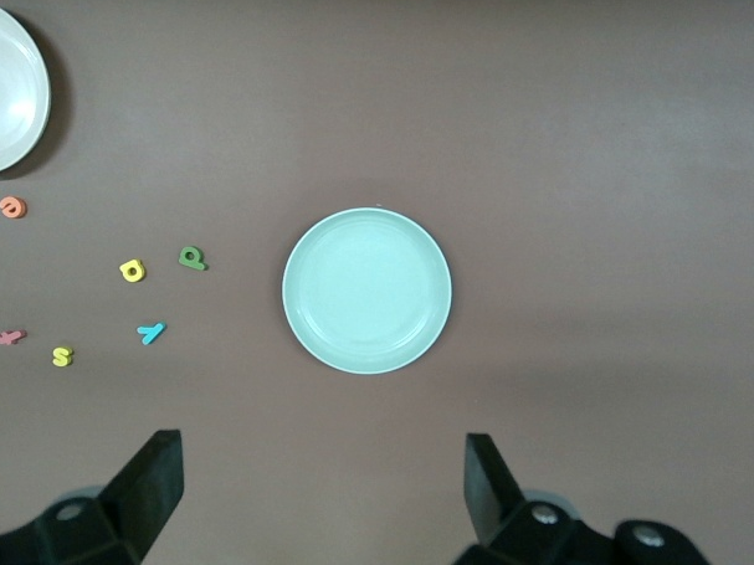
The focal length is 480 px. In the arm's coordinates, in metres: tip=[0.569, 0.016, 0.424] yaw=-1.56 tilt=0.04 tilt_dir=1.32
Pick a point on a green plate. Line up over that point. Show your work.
Green plate: at (365, 284)
Going straight down, the gripper lands at: (360, 281)
Gap right in the picture ≈ 0.007 m
Gap up in the picture ≈ -0.005 m
Picture right, in the arm's axes = (cos(yaw), sin(yaw)) = (cos(-1.56), sin(-1.56)) = (0.011, -1.000)
Picture up, in the arm's axes = (-sin(yaw), cos(yaw)) = (1.000, 0.011)
Move = gap right × picture right + gap up × picture up = 0.007 × (0.011, -1.000) + (-0.005) × (1.000, 0.011) = (-0.005, -0.007) m
New position = tip + move = (0.569, 0.016) + (-0.005, -0.007) = (0.564, 0.009) m
Length of the move = √((-0.005)² + (-0.007)²) = 0.009 m
Lined up before the move (within 0.02 m)? 0.009 < 0.02, so yes
